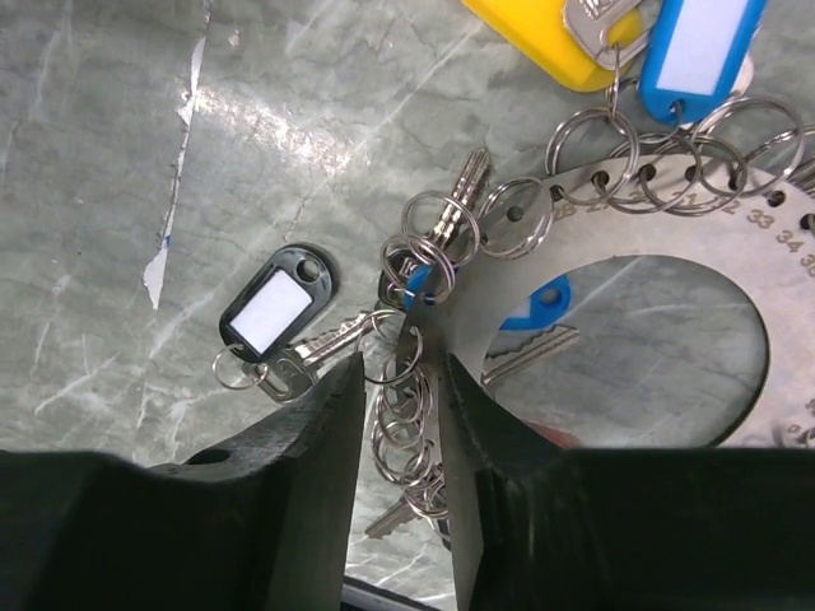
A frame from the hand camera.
Query: If you swept your gaze across the photo from one side edge to the other, which edge, right or left, should you start from to reach the blue key seen at (701, 37) as late as possible?
[A] right [B] left
Result: B
Query: What sign is the bare silver key seen at (590, 19)'s horizontal offset from centre if leftward counts as positive, positive or negative?
[A] positive [B] negative
Result: B
Query: Is 'go left' good advice for getting the gripper to the bare silver key seen at (590, 19), judging by the camera view?
[A] yes [B] no
Result: B
Query: To bring the blue key seen at (701, 37) horizontally closer to the yellow-headed key seen at (530, 24), is moving it leftward in the image the wrong way?
[A] yes [B] no
Result: B
